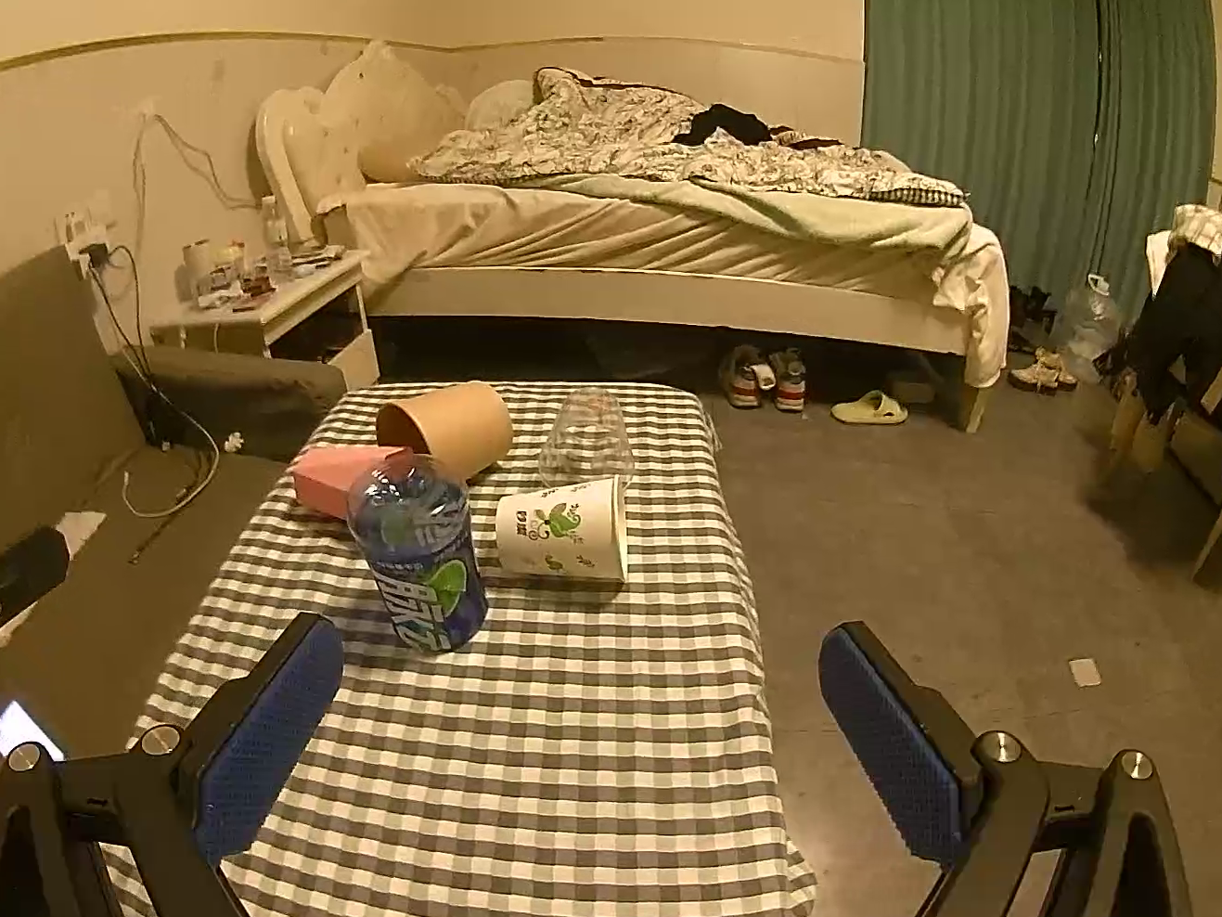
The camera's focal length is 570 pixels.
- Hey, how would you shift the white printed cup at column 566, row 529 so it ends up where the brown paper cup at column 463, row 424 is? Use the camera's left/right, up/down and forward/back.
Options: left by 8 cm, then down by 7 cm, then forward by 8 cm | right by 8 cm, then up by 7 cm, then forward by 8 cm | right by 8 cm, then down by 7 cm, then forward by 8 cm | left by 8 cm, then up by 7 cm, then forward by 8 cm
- left by 8 cm, then up by 7 cm, then forward by 8 cm
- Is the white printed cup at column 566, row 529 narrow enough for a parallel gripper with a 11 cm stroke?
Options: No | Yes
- Yes
